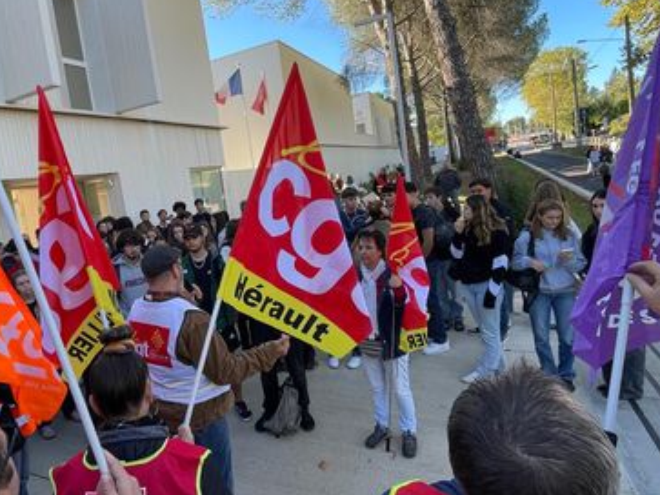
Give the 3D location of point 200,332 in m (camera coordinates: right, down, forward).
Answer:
(-0.64, 0.42, 2.51)

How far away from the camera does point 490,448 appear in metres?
1.08

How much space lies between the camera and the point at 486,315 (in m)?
4.95

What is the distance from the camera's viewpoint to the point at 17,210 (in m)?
9.05

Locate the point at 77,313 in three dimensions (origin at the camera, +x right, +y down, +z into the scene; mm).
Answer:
(-1479, 391, 2856)

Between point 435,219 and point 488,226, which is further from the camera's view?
point 435,219

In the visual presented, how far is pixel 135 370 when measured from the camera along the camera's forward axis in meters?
1.70

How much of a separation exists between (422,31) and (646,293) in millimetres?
25586

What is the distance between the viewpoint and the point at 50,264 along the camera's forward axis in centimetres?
281

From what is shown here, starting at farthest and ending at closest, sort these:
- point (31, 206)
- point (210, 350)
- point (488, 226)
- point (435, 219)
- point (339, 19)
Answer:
point (339, 19) → point (31, 206) → point (435, 219) → point (488, 226) → point (210, 350)

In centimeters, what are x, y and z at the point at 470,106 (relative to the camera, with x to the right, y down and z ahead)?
(239, -249, 954)

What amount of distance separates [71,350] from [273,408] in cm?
206

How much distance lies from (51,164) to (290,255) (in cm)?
147

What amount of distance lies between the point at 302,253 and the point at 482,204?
2.84 m

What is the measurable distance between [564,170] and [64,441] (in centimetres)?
3438

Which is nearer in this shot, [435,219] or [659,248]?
[659,248]

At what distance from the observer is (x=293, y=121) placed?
2.72 m

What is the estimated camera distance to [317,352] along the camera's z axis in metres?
6.23

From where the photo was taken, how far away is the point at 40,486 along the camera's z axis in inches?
145

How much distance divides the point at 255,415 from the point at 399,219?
2153 mm

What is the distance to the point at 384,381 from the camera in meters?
4.17

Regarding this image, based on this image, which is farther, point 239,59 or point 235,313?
point 239,59

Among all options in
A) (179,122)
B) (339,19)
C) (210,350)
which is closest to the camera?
(210,350)
